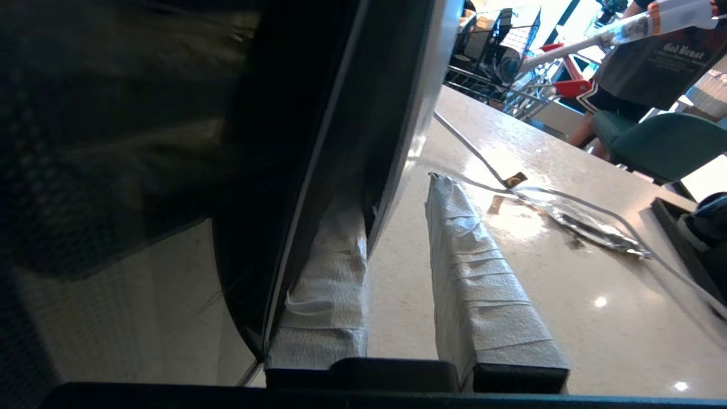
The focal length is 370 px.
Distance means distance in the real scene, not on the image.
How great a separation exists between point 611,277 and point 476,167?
22.4 cm

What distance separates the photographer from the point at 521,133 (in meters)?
0.697

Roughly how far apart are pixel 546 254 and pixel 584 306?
2.83 inches

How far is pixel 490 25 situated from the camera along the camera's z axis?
1.222 metres

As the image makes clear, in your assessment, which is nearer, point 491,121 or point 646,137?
point 491,121

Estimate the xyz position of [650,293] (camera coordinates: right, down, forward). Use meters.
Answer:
(0.364, 0.113, 0.461)

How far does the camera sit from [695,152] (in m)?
1.623

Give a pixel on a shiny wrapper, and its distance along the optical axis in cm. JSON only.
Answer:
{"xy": [580, 221], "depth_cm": 52.0}

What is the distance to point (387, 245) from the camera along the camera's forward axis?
0.363 metres

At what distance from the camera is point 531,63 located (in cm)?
118.7

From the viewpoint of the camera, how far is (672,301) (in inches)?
18.30

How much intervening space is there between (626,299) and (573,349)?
14.8 centimetres

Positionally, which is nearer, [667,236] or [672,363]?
[672,363]

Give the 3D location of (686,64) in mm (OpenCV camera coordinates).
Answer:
(1574, -686, 1770)

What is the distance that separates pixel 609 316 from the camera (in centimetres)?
40.2

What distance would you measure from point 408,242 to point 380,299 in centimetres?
8.3

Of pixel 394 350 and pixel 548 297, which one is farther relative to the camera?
pixel 548 297

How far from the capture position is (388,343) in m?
0.286
